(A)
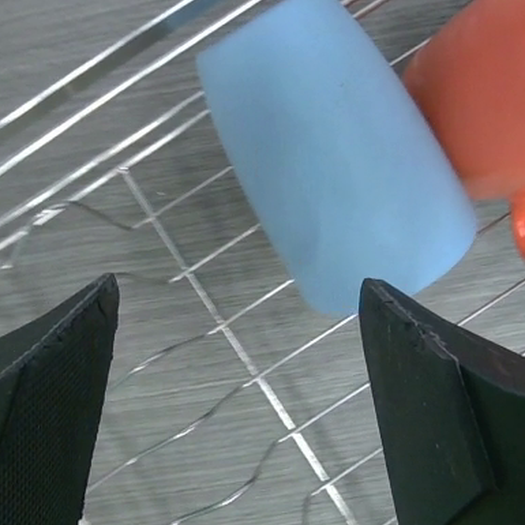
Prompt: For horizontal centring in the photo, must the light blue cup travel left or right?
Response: left

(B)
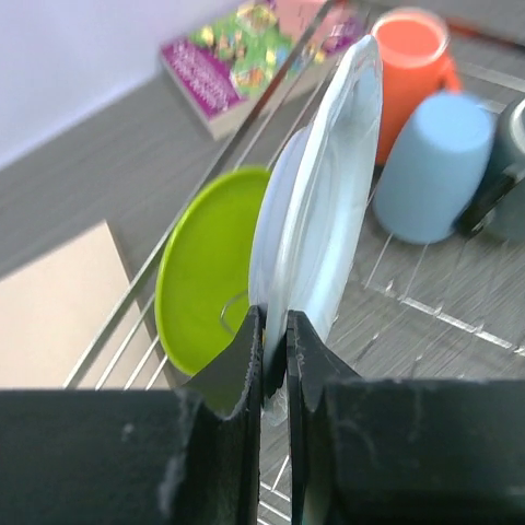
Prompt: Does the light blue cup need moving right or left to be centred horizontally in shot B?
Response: left

